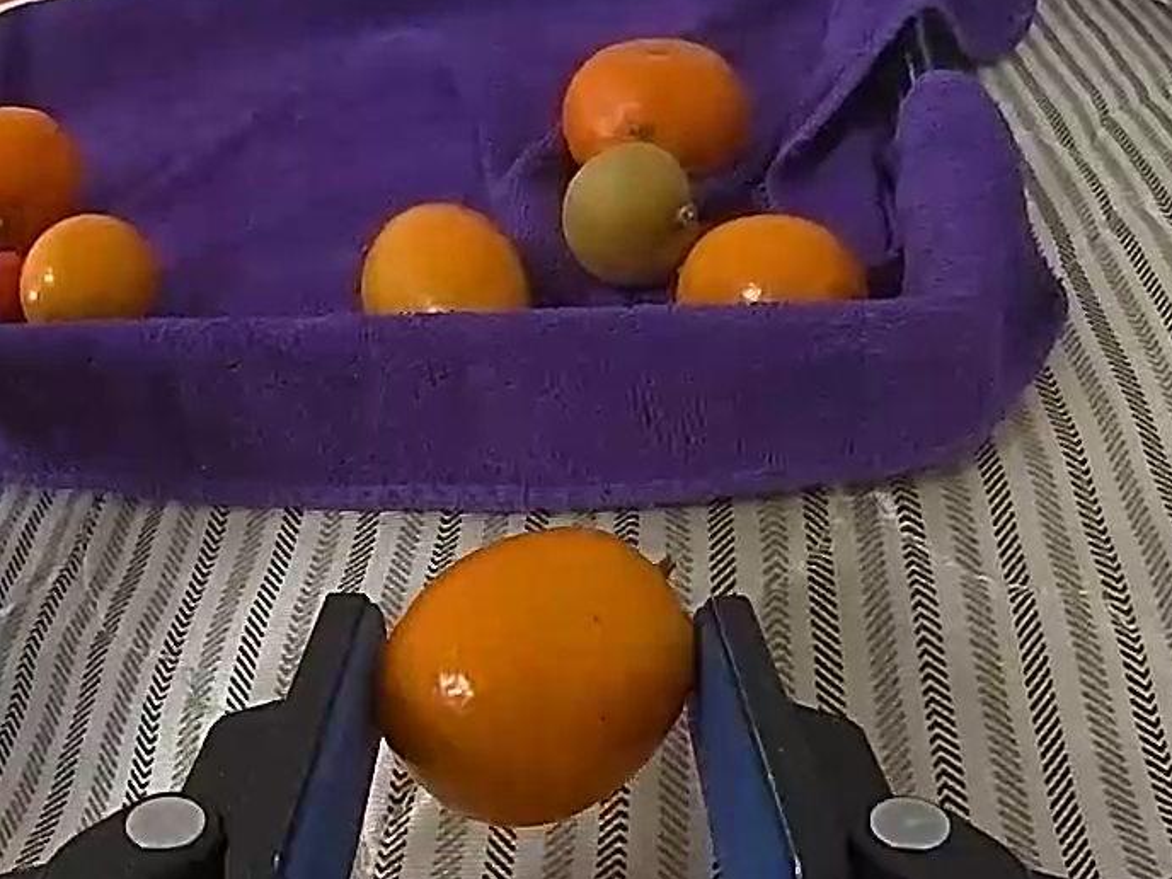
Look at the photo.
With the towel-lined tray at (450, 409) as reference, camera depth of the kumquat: closer.
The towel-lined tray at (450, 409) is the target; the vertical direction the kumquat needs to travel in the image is up.
